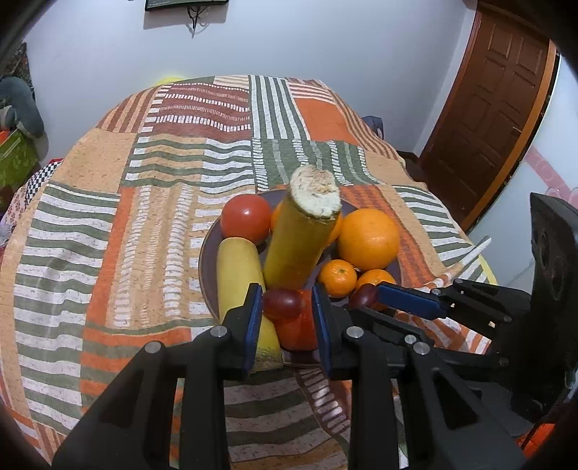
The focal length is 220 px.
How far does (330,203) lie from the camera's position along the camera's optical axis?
11.6 centimetres

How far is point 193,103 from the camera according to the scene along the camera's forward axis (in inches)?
12.95

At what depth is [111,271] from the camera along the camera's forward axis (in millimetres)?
172

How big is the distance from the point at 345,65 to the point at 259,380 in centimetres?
152.2

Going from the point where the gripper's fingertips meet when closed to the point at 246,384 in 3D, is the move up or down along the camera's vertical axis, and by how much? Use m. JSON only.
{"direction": "down", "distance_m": 0.070}

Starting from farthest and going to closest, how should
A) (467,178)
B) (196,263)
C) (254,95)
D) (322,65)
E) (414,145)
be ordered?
1. (414,145)
2. (467,178)
3. (322,65)
4. (254,95)
5. (196,263)

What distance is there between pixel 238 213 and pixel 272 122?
27.5cm

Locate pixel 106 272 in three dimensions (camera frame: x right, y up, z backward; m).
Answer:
(-0.189, -0.040, -0.169)

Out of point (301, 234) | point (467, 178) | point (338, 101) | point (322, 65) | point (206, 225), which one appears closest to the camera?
point (301, 234)

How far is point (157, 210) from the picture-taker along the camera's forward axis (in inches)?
9.03

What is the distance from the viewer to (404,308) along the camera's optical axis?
13.8 cm

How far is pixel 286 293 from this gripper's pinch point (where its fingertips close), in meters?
0.005

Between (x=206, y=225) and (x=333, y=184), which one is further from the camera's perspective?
(x=206, y=225)

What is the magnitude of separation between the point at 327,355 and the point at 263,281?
0.320 feet

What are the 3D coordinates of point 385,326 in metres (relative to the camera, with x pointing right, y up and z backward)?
(0.056, -0.054, -0.114)

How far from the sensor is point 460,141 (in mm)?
1381

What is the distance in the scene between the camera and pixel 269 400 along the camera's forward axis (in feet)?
0.405

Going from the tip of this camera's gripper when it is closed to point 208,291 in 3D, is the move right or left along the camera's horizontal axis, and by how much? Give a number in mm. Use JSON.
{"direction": "left", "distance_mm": 65}

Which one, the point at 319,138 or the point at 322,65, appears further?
the point at 322,65

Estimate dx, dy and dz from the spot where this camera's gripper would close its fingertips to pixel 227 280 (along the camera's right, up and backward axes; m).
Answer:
(-0.045, 0.001, -0.022)

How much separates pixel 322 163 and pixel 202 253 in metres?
0.245

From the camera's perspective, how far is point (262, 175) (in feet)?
0.960

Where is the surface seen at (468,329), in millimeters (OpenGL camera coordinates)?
(202, -109, -172)

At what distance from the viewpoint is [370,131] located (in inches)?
20.41

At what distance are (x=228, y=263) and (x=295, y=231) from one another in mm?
71

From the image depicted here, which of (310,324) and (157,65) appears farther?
(157,65)

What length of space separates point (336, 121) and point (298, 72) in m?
0.900
